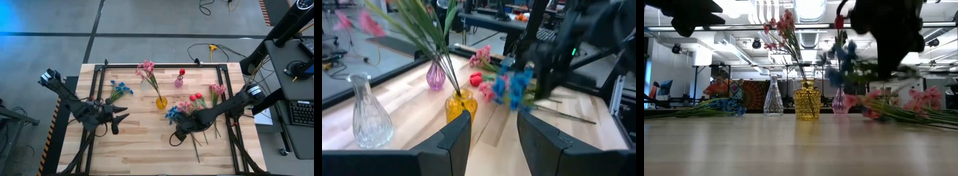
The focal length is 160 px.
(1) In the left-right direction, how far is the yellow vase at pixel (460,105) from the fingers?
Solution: left by 5.3 cm
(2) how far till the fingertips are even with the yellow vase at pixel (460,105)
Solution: 20.4 cm
